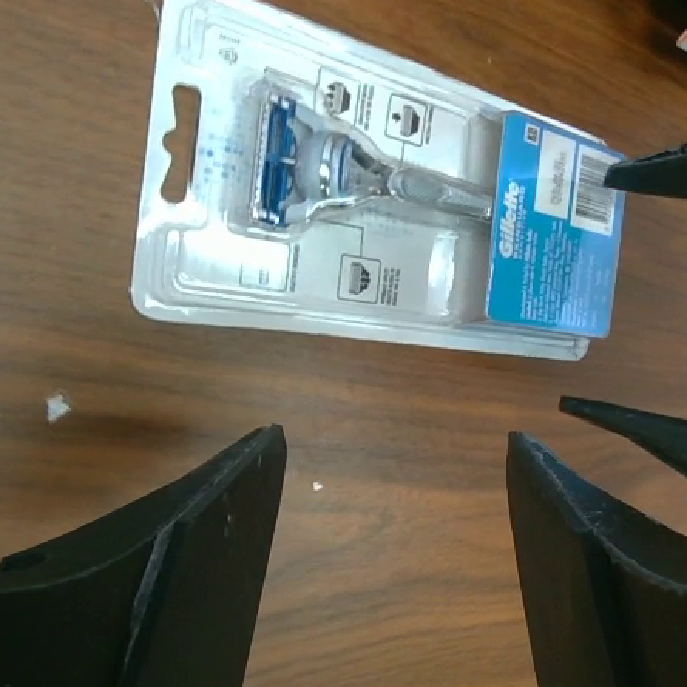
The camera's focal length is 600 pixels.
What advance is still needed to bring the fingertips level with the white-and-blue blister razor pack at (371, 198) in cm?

9.3 centimeters.

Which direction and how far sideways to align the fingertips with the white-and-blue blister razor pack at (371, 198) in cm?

Left by 1.0 centimeters.

